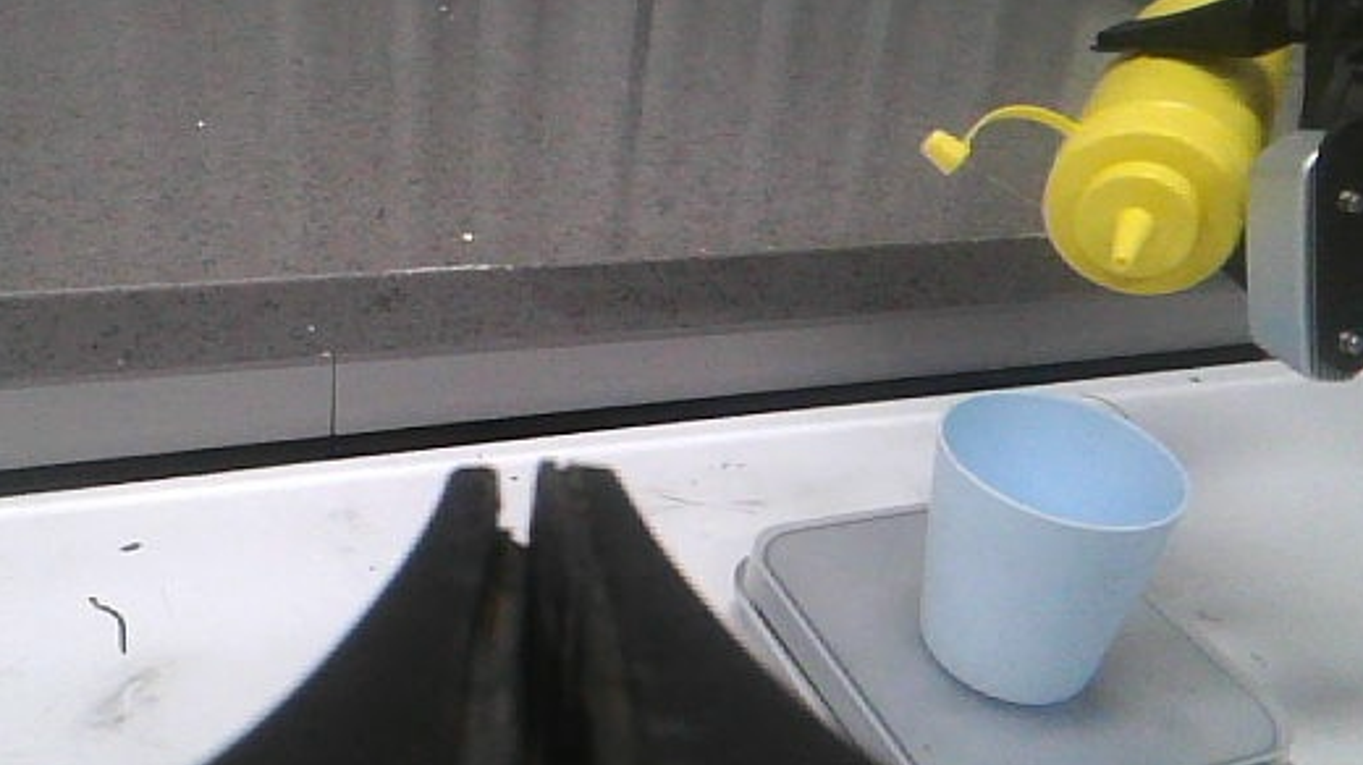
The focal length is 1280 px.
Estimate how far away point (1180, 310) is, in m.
0.716
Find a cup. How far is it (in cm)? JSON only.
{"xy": [1047, 606], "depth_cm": 39.9}
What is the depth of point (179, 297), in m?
0.535
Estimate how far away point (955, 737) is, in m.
0.413
